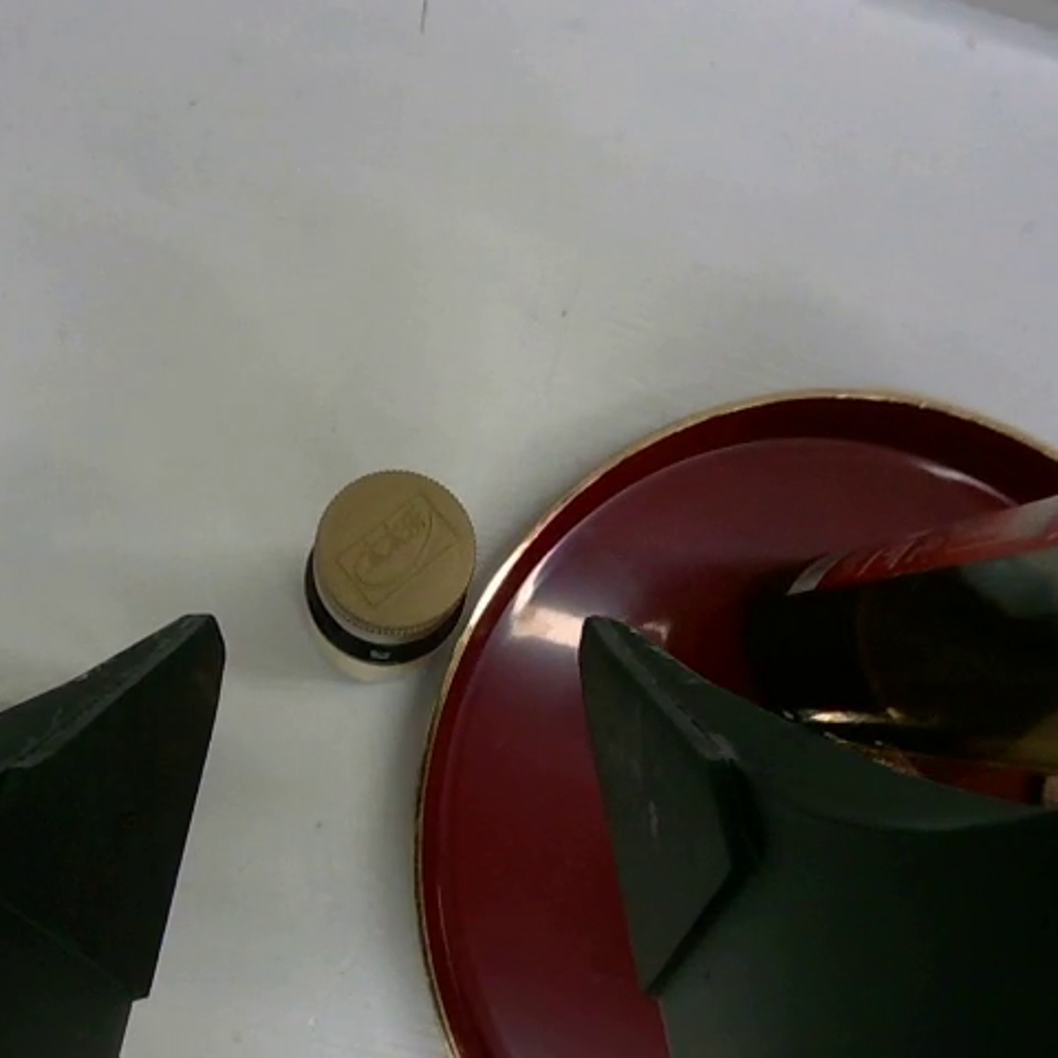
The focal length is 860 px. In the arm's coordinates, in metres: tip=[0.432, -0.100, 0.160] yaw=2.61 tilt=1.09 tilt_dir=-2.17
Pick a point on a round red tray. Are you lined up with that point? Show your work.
Round red tray: pixel (746, 490)
Where the gripper would land, going straight down: (397, 637)
Offset right in the picture ≈ 0.136 m
Offset up in the picture ≈ 0.065 m
Picture right, in the arm's axes = (cos(yaw), sin(yaw)) = (cos(2.61), sin(2.61)) = (-0.862, 0.507)
Picture up, in the arm's axes = (-sin(yaw), cos(yaw)) = (-0.507, -0.862)
Move = offset right × picture right + offset up × picture up = 0.136 × (-0.862, 0.507) + 0.065 × (-0.507, -0.862) = (-0.150, 0.013) m
Goal = tip + move = (0.432, -0.100) + (-0.150, 0.013) = (0.282, -0.087) m
Length of the move = √((-0.150)² + 0.013²) = 0.151 m
Lined up (within 0.02 m)? 0.151 ≥ 0.02, so no
